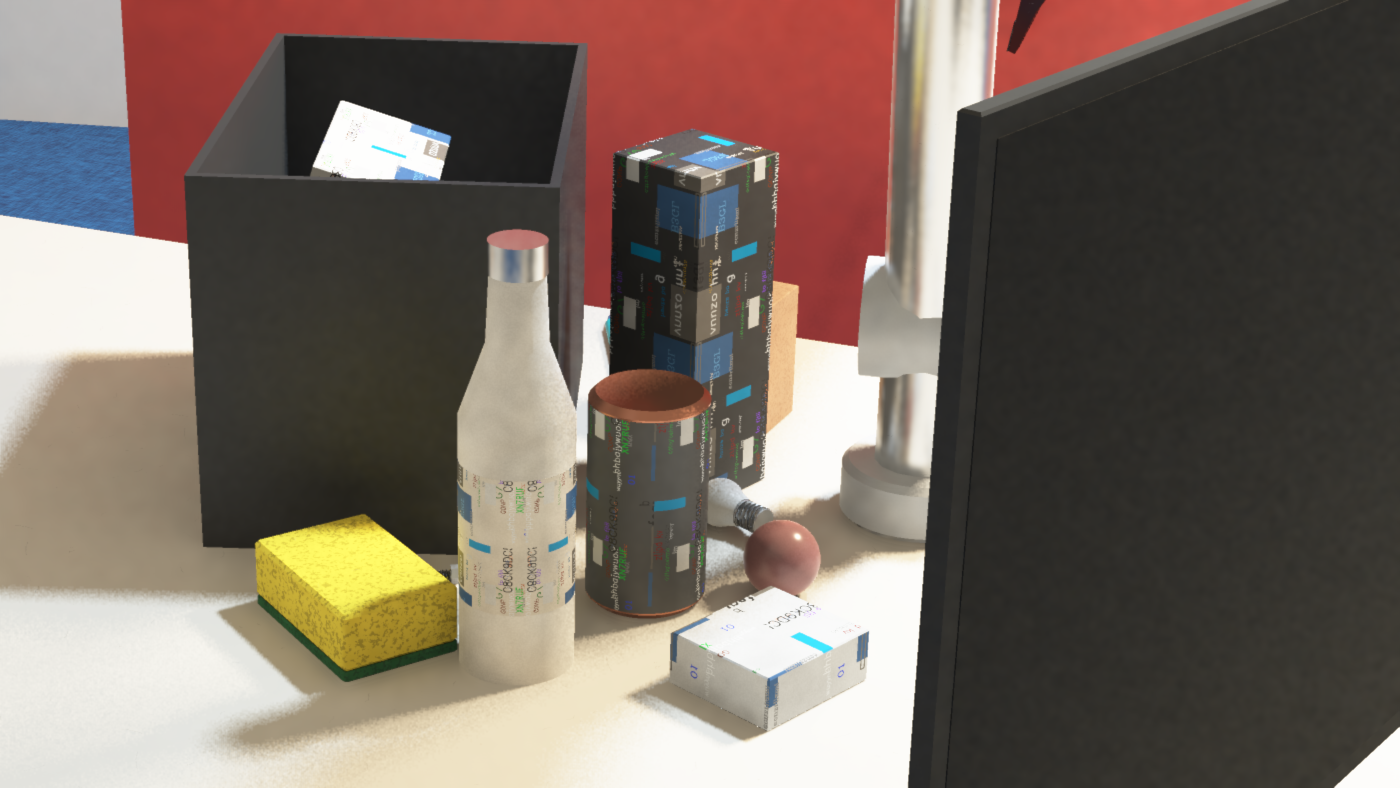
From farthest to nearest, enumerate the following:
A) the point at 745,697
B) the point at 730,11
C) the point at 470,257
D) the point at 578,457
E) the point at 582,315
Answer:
1. the point at 730,11
2. the point at 582,315
3. the point at 578,457
4. the point at 470,257
5. the point at 745,697

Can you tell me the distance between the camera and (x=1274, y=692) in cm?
97.6

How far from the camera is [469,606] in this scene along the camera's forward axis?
127.0cm

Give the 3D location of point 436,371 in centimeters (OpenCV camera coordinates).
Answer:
(-14.5, -1.2, 136.8)

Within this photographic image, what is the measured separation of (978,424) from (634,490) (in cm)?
60.2

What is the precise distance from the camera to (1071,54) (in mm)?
1903

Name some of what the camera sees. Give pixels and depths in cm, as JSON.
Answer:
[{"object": "ball", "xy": [781, 557], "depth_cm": 135.0}, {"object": "sponge", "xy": [356, 597], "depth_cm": 127.8}]

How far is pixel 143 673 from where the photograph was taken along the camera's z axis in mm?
1276

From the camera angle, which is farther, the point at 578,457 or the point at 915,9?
the point at 578,457

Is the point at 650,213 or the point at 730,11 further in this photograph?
the point at 730,11

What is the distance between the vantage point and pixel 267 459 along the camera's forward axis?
1.39 m

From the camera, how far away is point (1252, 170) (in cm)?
83.0

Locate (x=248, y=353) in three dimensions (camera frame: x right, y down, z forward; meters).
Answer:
(-0.247, -0.022, 1.365)

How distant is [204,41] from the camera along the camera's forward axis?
215.1cm

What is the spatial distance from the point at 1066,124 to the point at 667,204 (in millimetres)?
704

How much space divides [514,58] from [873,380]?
321 millimetres

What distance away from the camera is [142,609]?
134.0cm

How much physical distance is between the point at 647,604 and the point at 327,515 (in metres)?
0.20
